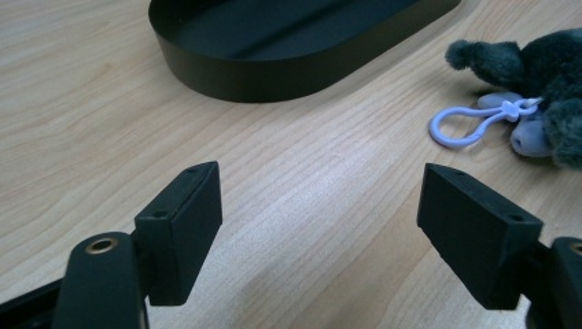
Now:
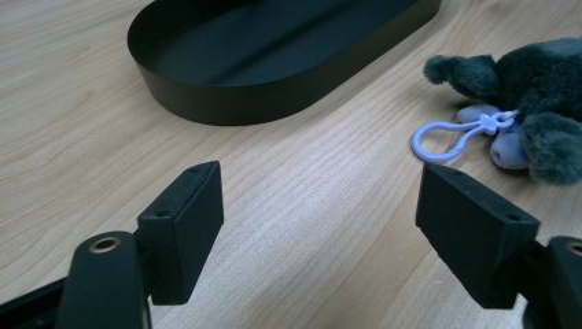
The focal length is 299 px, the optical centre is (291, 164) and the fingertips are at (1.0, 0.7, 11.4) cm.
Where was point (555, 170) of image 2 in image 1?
[580, 155]
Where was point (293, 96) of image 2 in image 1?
[310, 76]
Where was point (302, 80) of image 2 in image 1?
[322, 59]
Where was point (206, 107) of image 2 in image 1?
[223, 83]
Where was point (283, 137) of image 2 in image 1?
[300, 116]
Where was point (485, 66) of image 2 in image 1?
[510, 52]
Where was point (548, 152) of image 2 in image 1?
[574, 136]
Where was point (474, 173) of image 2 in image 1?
[490, 161]
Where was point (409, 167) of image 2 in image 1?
[427, 151]
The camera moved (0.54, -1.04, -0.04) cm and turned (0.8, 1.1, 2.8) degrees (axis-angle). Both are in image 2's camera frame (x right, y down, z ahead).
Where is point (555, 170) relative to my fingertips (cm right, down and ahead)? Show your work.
In image 1: (580, 155)
Lens distortion: small
Without the rotation = (580, 155) rotated by (-0.8, -1.1, -2.8) degrees = (568, 146)
Disparity in y = 146 − 170 = -24 px
Pixels from centre = 146 − 164 = -18 px
Depth = (focal length × move down − pixels from centre × move ahead) ÷ disparity = (299 × (-1.04) − (-18) × (-0.04)) ÷ (-24) = (-310.96 − 0.72) ÷ (-24) = -311.68 ÷ (-24) = 13.0 cm
Right of the camera = (x − centre x) × depth ÷ focal length = (555 − 291) × 13.0 ÷ 299 = 11.5 cm
Down from the camera = (y − centre y) × depth ÷ focal length = (170 − 164) × 13.0 ÷ 299 = 0.3 cm
Offset = (right, down, depth) − fingertips = (11.5, 0.3, 13.0) − (1.0, 0.7, 11.4) = (10.5, -0.4, 1.6) cm
Between the fingers? no
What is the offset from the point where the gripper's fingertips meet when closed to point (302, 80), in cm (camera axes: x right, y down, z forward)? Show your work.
In image 1: (322, 59)
Lens distortion: small
Without the rotation = (322, 59) rotated by (-0.8, -1.1, -2.8) degrees = (311, 63)
Disparity in y = 63 − 80 = -17 px
Pixels from centre = 63 − 164 = -101 px
Depth = (focal length × move down − pixels from centre × move ahead) ÷ disparity = (299 × (-1.04) − (-101) × (-0.04)) ÷ (-17) = (-310.96 − 4.04) ÷ (-17) = -315 ÷ (-17) = 18.5 cm
Right of the camera = (x − centre x) × depth ÷ focal length = (302 − 291) × 18.5 ÷ 299 = 0.7 cm
Down from the camera = (y − centre y) × depth ÷ focal length = (80 − 164) × 18.5 ÷ 299 = -5.2 cm
Offset = (right, down, depth) − fingertips = (0.7, -5.2, 18.5) − (1.0, 0.7, 11.4) = (-0.3, -5.9, 7.1) cm
Between the fingers? no
